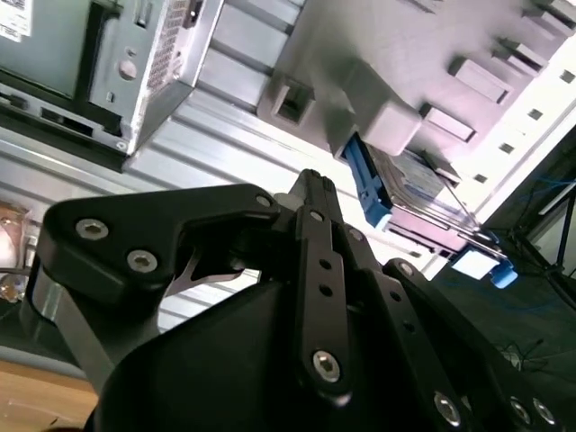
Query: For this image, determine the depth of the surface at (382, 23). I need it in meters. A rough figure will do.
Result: 0.30 m
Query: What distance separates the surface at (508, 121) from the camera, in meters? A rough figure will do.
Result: 0.35 m
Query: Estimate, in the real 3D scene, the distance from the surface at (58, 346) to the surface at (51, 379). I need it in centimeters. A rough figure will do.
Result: 96 cm
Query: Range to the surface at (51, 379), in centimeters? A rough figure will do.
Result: 82 cm
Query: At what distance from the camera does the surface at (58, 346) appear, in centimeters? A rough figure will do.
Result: 8 cm
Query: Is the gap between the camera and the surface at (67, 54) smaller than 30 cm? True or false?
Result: true
